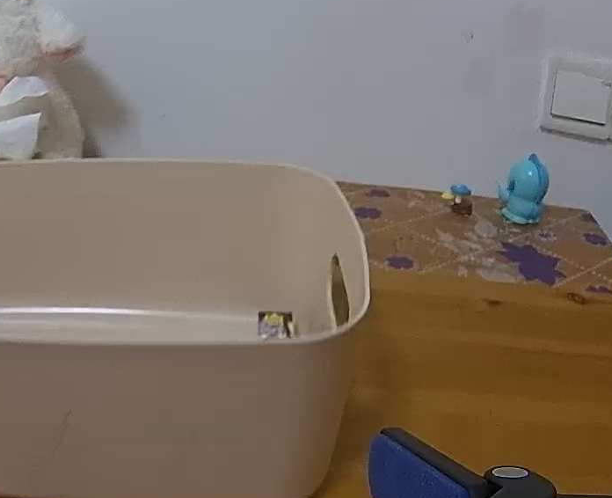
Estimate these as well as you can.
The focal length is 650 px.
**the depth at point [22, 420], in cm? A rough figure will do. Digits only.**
26

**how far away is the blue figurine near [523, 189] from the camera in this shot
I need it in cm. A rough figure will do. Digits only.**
66

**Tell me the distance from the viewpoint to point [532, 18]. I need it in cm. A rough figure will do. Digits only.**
65

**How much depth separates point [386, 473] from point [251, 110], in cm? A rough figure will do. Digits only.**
58

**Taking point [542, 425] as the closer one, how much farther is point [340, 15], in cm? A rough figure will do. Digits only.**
26

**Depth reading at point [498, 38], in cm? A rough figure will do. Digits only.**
66

